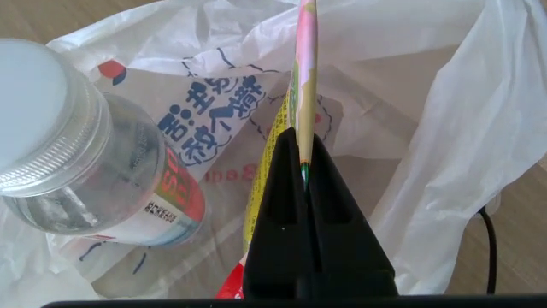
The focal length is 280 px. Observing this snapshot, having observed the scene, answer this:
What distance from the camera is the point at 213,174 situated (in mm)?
251

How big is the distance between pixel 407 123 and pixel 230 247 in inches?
7.76

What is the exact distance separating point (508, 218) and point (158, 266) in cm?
29.7

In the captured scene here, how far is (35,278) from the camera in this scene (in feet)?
0.698

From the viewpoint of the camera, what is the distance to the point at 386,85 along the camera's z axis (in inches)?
10.83

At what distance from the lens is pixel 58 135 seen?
0.239ft

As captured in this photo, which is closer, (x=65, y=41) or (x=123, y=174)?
(x=123, y=174)

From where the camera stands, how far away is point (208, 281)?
23.3cm

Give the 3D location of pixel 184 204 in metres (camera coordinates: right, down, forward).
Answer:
(-0.051, 0.029, 0.164)

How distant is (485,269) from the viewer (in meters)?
0.225

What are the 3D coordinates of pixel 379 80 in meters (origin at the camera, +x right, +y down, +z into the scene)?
(0.105, -0.072, 0.276)

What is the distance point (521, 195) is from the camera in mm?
245

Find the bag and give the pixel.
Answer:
(444,128)

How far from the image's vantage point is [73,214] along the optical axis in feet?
0.311

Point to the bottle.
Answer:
[94,162]

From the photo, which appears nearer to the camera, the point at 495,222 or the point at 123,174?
the point at 123,174

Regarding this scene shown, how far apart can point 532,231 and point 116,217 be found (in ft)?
1.008

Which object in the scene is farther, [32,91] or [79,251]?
[79,251]
